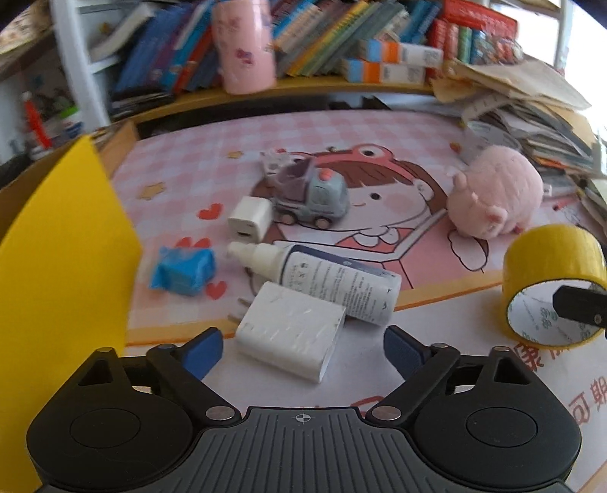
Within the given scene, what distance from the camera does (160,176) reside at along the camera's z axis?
0.987 feet

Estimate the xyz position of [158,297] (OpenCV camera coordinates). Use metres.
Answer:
(-0.109, 0.027, 0.189)

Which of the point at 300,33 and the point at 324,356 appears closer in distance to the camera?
the point at 324,356

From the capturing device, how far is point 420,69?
0.385 meters

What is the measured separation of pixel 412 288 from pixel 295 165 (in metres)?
0.130

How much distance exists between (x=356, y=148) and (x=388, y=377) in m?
0.263

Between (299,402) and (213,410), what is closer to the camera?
(213,410)

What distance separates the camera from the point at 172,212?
9.94 inches

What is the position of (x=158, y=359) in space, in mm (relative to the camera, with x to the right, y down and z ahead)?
(-50, 34, 84)

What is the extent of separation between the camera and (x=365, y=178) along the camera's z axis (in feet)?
0.897

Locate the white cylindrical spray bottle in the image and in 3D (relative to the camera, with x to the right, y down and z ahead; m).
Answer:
(323,279), at (0.010, 0.010, 0.160)

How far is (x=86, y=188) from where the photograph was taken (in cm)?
13.8

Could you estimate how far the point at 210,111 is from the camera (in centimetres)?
43.7

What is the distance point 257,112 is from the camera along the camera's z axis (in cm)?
43.6

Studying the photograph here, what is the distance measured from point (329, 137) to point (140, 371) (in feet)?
1.100

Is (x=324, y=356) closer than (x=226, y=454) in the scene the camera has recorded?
No

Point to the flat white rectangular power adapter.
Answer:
[290, 334]

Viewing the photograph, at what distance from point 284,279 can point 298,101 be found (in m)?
0.416

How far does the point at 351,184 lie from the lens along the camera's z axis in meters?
0.267
